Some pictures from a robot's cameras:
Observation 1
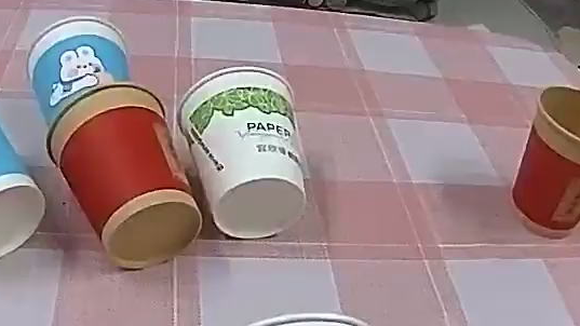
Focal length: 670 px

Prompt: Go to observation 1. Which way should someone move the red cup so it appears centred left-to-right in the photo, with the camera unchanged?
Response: right

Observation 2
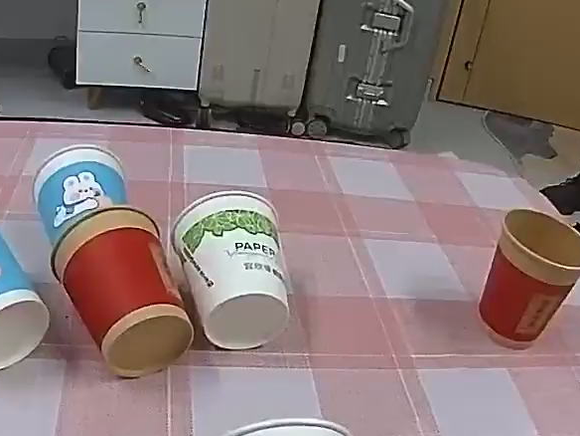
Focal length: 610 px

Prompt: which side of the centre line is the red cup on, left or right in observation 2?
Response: left

